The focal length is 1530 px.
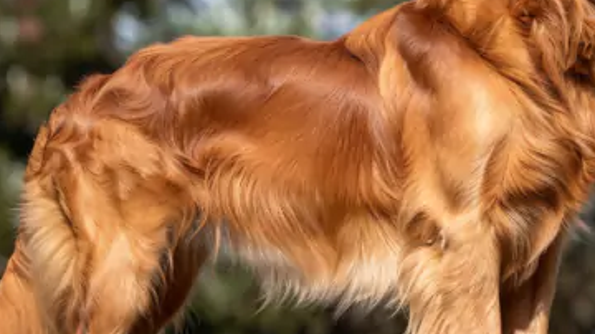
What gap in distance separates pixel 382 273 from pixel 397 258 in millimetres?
95

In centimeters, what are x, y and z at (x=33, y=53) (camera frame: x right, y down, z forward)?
(-236, -102, 1389)

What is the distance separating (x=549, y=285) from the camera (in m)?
5.32

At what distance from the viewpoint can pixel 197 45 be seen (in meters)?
5.80

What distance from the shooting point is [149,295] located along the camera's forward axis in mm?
5643

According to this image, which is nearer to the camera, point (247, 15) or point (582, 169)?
point (582, 169)

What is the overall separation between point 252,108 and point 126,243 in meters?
0.66

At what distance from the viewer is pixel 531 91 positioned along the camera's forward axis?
16.8ft

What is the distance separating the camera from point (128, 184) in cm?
558

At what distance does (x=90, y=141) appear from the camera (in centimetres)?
563

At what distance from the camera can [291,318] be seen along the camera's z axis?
14229 mm

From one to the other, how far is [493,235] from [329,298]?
2.86 ft

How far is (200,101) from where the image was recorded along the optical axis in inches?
220

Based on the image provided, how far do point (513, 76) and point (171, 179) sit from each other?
51.9 inches

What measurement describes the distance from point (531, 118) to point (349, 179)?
2.41 feet

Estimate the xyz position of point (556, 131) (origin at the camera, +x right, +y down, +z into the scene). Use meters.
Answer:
(0.87, -0.12, 5.09)

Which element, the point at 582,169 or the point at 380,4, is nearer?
the point at 582,169

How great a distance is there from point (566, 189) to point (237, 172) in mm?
1207

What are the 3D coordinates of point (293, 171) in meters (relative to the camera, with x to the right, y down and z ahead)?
(-0.01, 0.01, 5.55)

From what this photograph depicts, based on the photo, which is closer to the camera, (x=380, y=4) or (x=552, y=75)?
(x=552, y=75)

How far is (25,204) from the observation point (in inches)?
233
